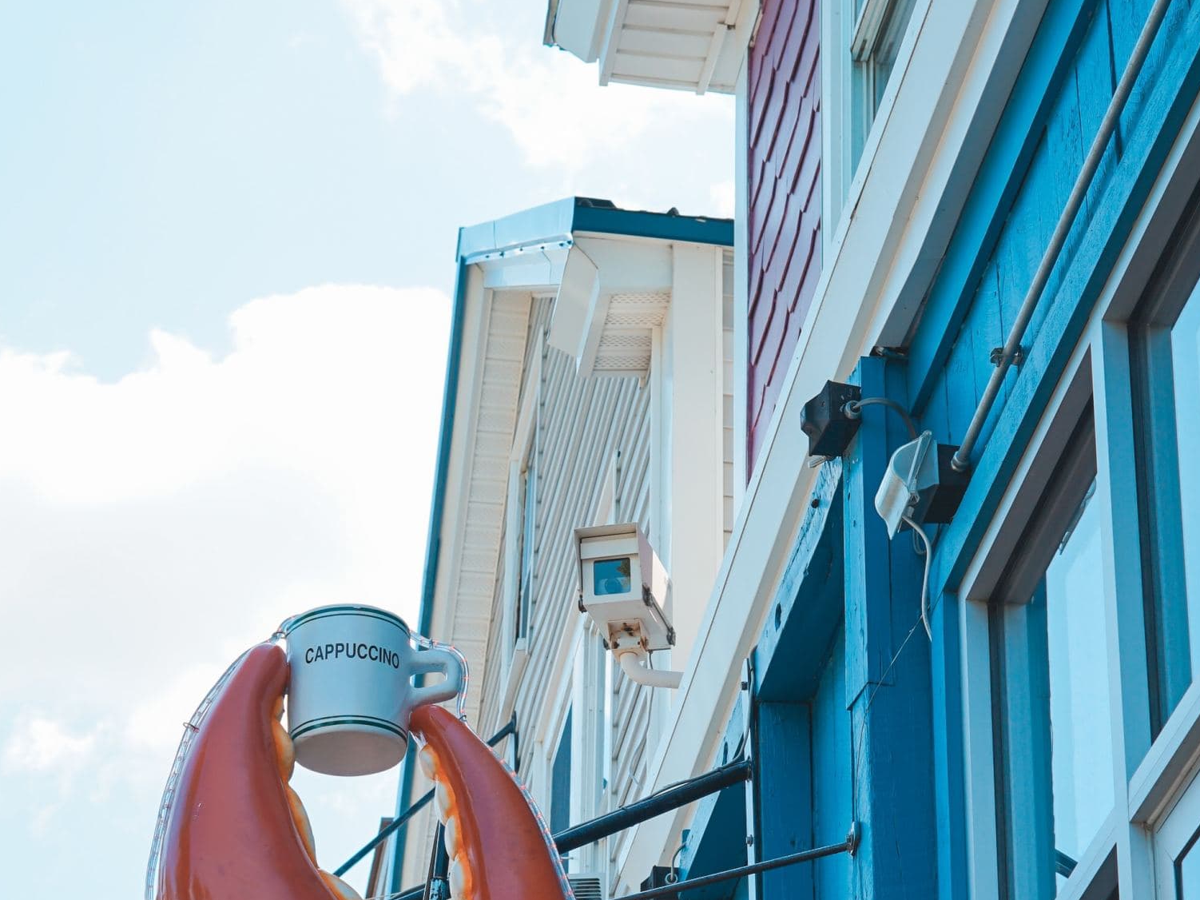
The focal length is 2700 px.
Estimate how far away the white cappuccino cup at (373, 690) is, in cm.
467.6
